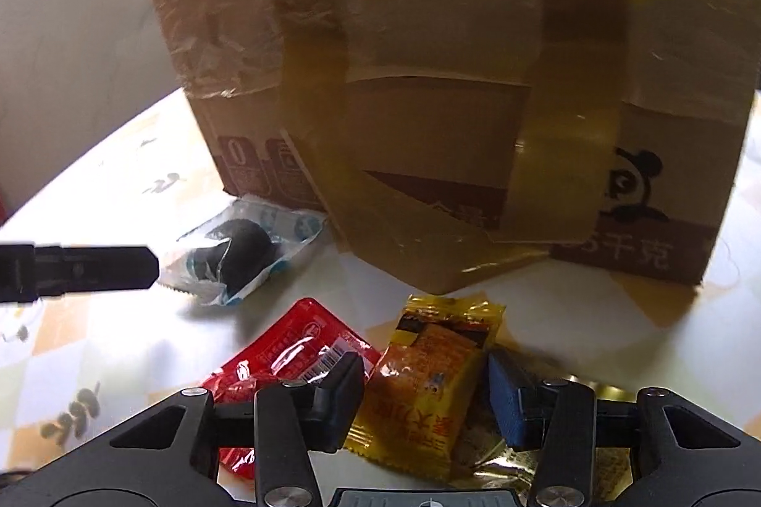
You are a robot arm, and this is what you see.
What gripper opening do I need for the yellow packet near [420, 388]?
1.2 inches, roughly.
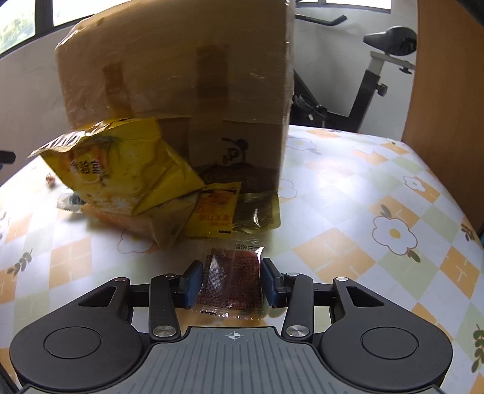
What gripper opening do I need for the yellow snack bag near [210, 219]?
1.5 inches, roughly.
